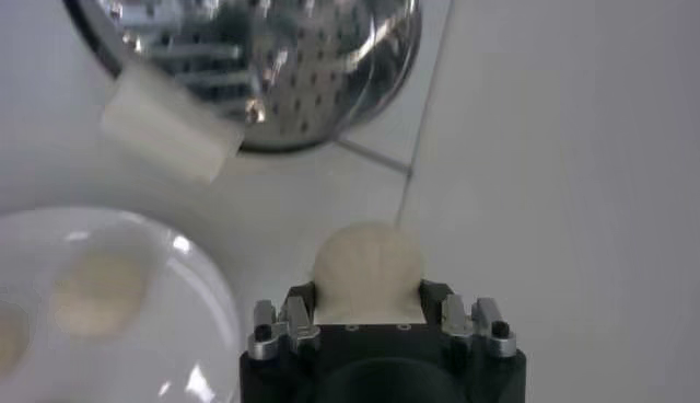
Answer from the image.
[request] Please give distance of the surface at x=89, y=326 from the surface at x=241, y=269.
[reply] approximately 163 millimetres
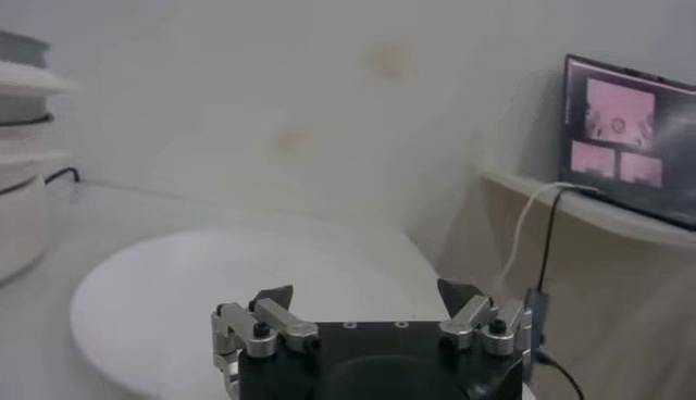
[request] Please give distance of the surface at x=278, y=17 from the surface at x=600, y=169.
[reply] approximately 650 millimetres
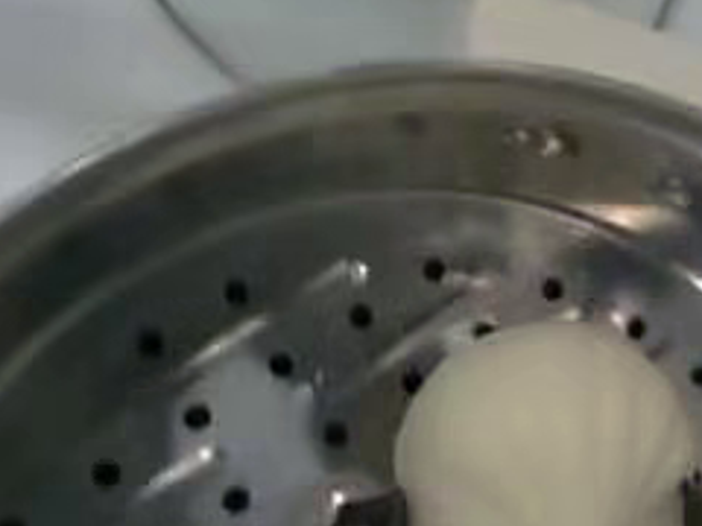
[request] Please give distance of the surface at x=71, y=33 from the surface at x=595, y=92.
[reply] approximately 275 millimetres
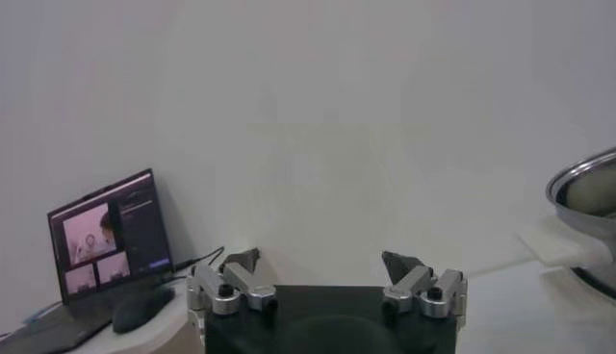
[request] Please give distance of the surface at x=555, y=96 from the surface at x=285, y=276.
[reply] approximately 644 millimetres
